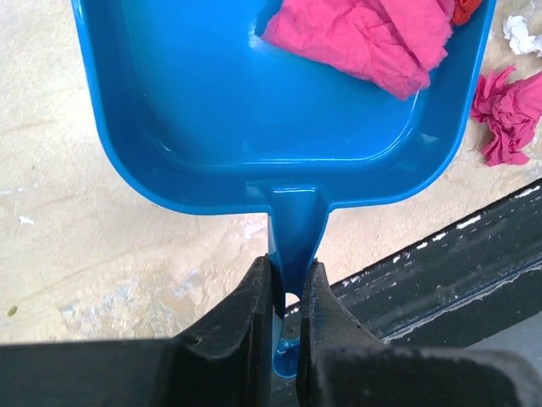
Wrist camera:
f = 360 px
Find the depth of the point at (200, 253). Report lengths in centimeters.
24.7 centimeters
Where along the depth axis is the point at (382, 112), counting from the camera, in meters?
0.132 meters
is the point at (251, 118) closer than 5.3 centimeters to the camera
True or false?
false
